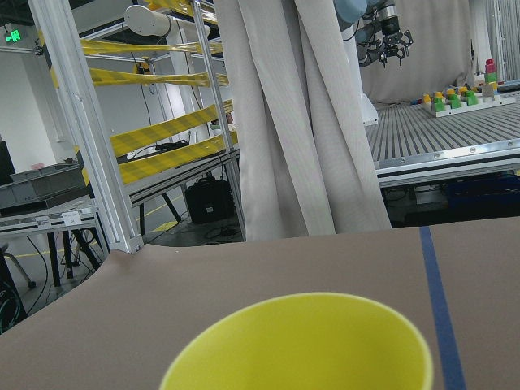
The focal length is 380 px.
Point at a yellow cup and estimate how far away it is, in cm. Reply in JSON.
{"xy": [313, 340], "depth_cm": 15.6}
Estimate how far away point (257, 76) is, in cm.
95.2
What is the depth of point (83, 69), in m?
0.493
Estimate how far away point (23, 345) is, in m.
0.351
